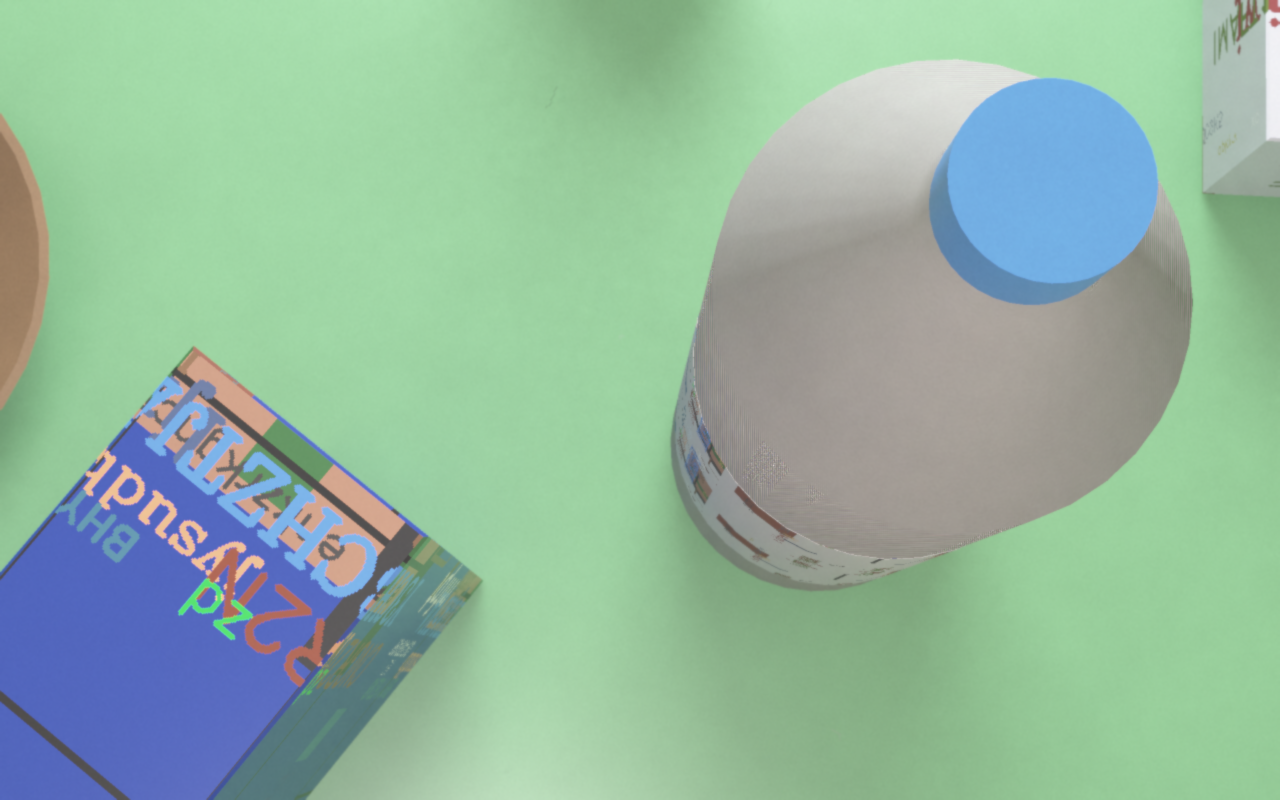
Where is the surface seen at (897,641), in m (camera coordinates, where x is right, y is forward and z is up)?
(0.077, 0.570, -0.072)

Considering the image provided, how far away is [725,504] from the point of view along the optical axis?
46.6 cm

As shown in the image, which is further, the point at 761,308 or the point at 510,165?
the point at 510,165

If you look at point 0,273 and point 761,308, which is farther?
point 0,273

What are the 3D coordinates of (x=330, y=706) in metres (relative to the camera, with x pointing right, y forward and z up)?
(-0.073, 0.451, -0.073)

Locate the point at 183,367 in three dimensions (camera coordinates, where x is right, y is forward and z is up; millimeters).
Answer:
(-95, 397, 7)

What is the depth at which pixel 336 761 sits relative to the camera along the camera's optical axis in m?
0.560

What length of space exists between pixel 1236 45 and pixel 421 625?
0.960 feet

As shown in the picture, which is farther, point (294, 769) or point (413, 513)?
point (413, 513)

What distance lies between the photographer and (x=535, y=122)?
591 mm

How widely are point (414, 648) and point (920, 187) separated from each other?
0.912ft

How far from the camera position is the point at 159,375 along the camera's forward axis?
57.7 centimetres

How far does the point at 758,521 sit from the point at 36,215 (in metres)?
0.252

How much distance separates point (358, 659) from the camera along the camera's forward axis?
0.435 m

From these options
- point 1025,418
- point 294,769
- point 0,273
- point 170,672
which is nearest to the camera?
point 1025,418

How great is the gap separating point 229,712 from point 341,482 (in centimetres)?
5.2

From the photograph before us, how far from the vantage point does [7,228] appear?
567 millimetres

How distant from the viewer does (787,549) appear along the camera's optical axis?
45.7 centimetres

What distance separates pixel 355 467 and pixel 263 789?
0.473 feet

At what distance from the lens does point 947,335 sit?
299 mm

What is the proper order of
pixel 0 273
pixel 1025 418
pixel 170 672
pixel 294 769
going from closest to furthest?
pixel 1025 418
pixel 170 672
pixel 294 769
pixel 0 273

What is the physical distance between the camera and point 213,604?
15.36 inches

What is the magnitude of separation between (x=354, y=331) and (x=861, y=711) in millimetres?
191
